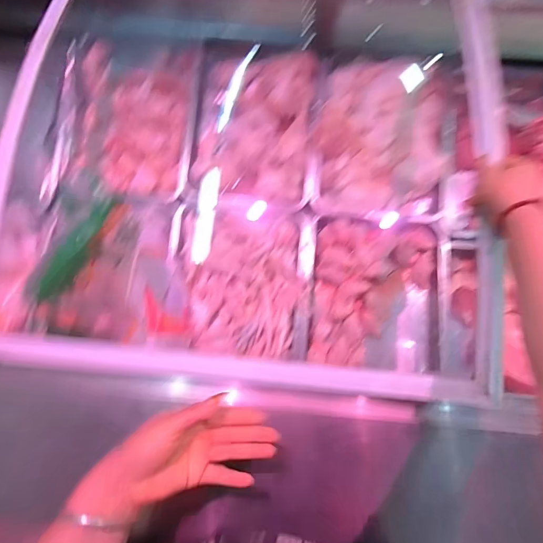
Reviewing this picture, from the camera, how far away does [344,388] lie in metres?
0.52

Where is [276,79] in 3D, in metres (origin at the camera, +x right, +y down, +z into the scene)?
(0.012, -0.435, 0.796)

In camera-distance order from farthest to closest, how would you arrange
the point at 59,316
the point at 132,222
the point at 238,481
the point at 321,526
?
the point at 59,316, the point at 132,222, the point at 321,526, the point at 238,481

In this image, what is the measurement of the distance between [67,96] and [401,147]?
2.523ft

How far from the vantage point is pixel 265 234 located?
759 millimetres

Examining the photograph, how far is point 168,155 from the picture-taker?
805 mm

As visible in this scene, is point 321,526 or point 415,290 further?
point 415,290

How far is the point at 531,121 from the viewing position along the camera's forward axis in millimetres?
786

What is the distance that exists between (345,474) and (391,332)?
13.02 inches

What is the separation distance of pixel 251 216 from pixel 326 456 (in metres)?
0.47

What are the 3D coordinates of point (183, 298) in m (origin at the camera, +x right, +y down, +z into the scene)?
(-0.188, 0.057, 0.756)

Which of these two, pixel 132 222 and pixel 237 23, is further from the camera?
pixel 237 23

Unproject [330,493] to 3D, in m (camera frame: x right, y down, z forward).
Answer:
(0.084, 0.315, 0.505)

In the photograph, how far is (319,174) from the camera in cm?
77.7

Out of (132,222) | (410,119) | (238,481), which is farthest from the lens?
(410,119)

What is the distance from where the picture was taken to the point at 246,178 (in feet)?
2.57

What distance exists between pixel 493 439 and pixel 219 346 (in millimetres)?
492

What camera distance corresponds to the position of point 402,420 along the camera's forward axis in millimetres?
502

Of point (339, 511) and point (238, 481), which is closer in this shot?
point (238, 481)

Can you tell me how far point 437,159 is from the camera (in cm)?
77.3

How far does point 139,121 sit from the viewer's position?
0.82 metres

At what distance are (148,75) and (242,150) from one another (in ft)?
0.95

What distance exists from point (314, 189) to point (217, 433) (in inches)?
21.64
